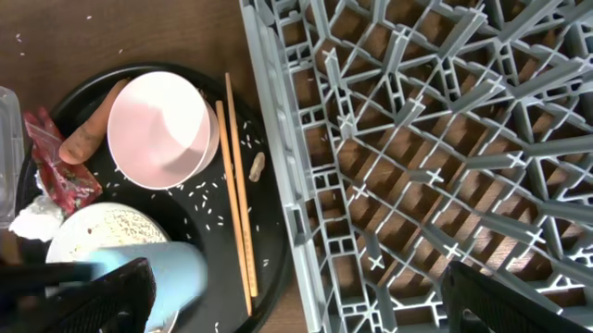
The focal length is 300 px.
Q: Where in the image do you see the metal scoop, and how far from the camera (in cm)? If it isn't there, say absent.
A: absent
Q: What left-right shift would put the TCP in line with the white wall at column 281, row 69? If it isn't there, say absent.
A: absent
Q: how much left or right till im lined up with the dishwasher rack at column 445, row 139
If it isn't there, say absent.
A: Right: 14.4 cm
